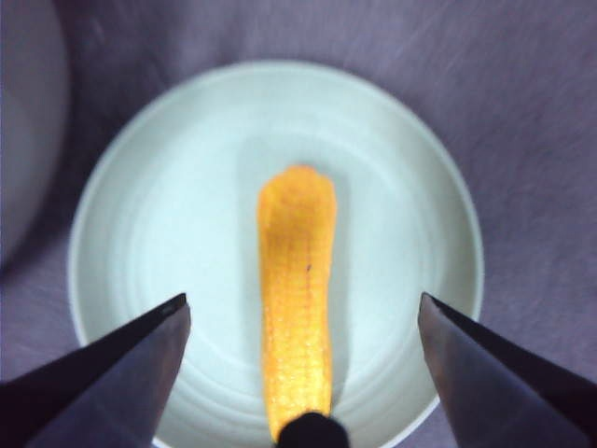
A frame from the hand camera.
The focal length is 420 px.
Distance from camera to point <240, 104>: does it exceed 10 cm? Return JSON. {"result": true}
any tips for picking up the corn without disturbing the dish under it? Close on its long sides with light force and lift straight up so the dish doesn't get dragged.
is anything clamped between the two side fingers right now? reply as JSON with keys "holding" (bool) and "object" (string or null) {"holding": false, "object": null}
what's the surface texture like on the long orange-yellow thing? It's bumpy, with small kernel-like bumps packed along its length.
